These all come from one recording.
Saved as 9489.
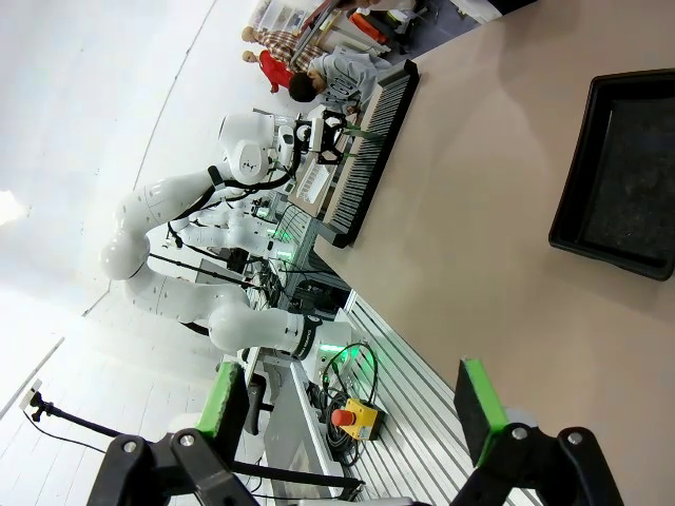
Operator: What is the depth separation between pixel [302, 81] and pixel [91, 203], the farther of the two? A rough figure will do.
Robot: 2.2 m
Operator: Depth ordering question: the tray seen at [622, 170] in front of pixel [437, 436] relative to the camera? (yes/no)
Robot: yes
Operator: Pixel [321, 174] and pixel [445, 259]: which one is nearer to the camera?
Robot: pixel [445, 259]
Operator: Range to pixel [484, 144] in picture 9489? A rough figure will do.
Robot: 0.5 m
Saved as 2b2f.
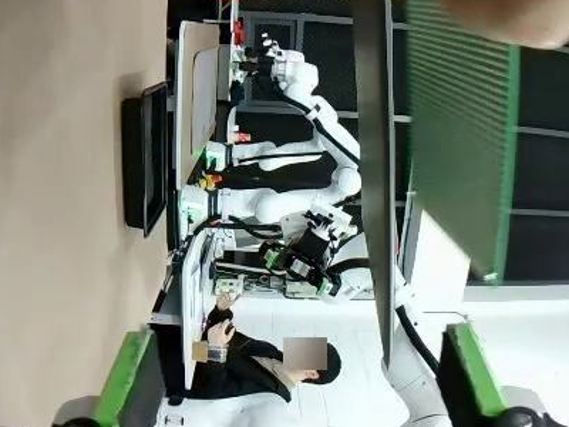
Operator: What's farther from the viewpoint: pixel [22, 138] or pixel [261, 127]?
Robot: pixel [261, 127]
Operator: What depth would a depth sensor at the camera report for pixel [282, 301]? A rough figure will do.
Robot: 5.2 m
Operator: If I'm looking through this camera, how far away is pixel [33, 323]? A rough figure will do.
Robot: 0.4 m
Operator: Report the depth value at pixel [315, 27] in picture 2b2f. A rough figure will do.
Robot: 4.3 m
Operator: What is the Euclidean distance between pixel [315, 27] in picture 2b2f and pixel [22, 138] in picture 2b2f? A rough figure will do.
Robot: 4.3 m
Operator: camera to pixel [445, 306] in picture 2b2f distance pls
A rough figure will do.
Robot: 5.1 m
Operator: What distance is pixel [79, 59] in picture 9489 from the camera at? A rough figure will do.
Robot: 3.8 m
